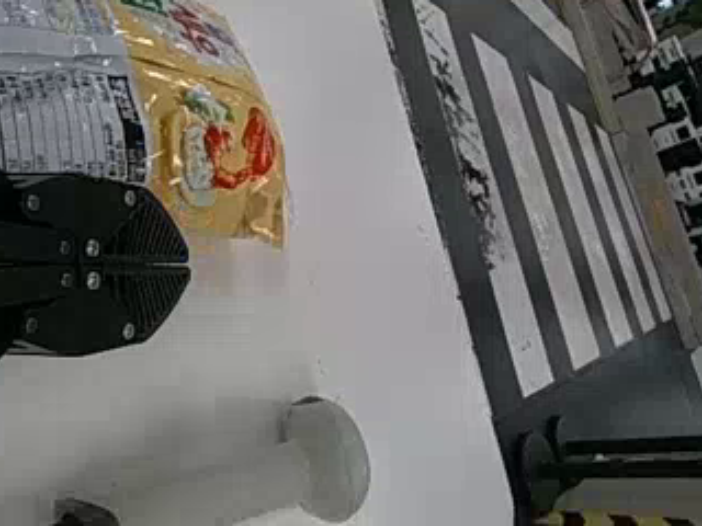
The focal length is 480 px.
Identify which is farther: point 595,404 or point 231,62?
point 595,404

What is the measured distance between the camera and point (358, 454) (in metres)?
0.245

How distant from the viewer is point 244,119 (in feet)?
0.893

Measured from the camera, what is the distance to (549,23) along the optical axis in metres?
5.072

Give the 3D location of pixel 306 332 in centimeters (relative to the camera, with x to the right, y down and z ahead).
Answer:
(-3.4, 5.1, 35.3)

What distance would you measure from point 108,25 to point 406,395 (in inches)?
13.47

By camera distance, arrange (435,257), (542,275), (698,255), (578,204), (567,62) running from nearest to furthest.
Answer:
(435,257)
(542,275)
(578,204)
(567,62)
(698,255)

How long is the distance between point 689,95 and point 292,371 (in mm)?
9999

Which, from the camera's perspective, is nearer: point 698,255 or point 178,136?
point 178,136

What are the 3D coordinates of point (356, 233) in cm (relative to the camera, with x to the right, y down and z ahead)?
(0.4, -2.7, 43.0)

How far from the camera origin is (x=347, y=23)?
1.736 feet

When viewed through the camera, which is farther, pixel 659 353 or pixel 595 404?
pixel 659 353

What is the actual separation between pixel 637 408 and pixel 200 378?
3.922 m

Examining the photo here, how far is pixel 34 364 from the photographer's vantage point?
22.0cm

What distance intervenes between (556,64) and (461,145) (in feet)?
9.710

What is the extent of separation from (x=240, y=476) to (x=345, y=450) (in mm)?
54

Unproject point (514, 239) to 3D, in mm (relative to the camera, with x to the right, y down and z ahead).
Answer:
(905, -128, 2677)

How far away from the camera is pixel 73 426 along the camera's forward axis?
0.224 metres

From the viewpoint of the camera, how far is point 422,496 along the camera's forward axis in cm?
39.3

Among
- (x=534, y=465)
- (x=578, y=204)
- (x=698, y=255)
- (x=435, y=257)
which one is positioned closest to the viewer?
(x=435, y=257)

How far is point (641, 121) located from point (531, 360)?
15.565 feet

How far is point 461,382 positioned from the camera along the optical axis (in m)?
0.483

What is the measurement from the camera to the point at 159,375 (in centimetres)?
26.2
